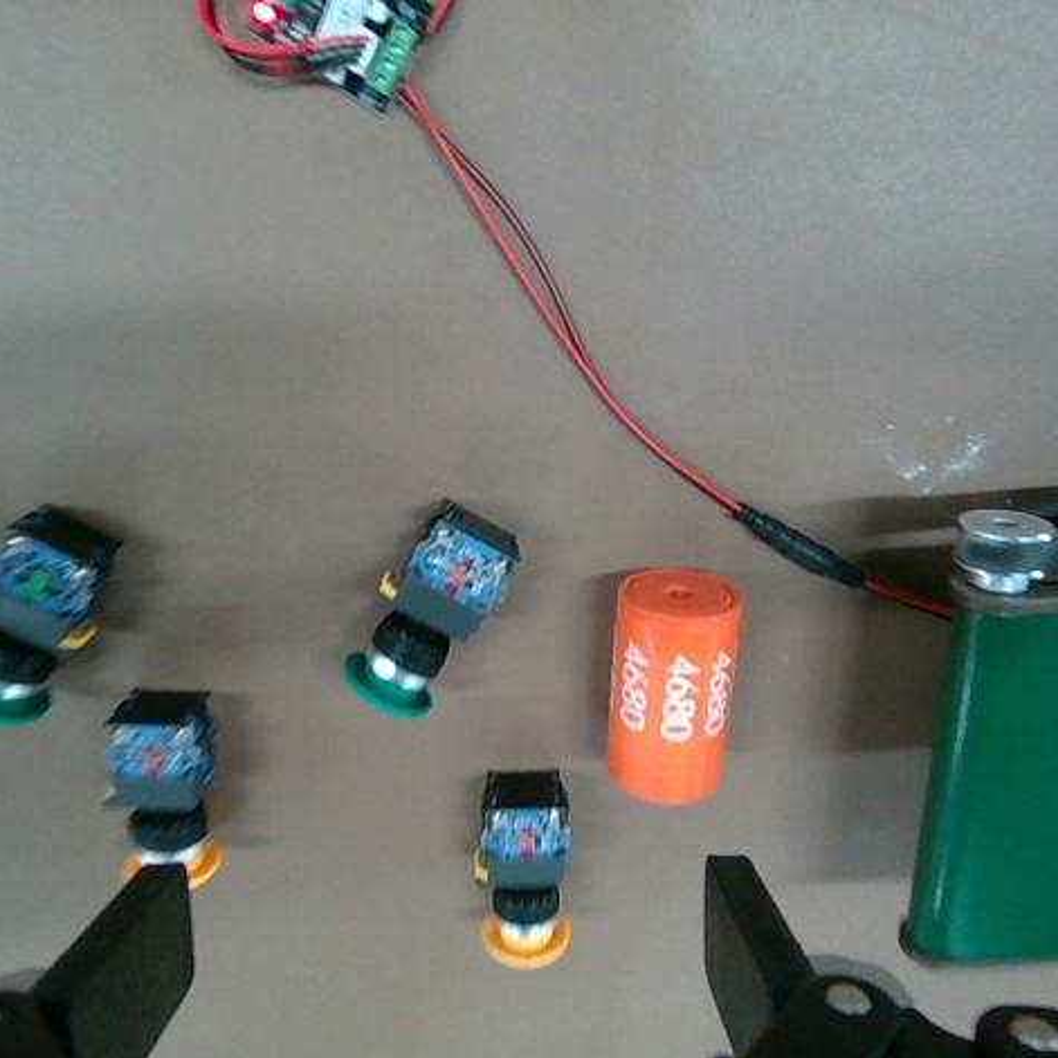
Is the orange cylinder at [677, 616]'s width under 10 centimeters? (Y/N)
Y
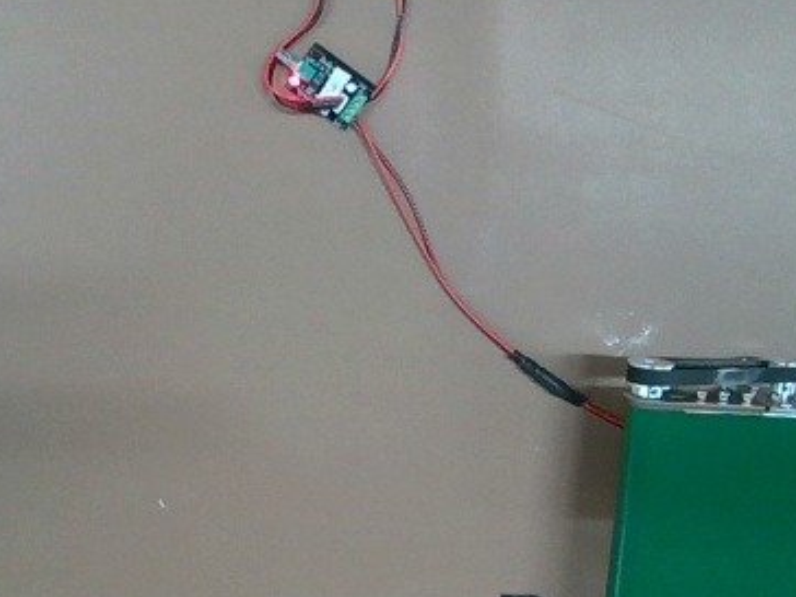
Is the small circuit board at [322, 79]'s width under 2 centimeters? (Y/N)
N
